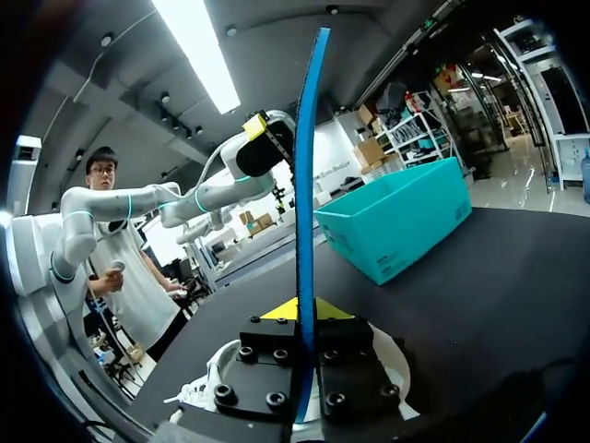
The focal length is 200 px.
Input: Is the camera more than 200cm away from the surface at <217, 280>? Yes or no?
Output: no
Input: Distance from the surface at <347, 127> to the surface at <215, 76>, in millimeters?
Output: I get 4066mm.
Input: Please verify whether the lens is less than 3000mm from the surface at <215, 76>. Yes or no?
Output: yes
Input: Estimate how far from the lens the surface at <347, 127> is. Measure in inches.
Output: That's 183.8in.
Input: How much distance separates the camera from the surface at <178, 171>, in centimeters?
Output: Roughly 432.9cm from the viewpoint.
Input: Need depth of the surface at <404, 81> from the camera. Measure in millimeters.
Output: It's roughly 2472mm from the lens.
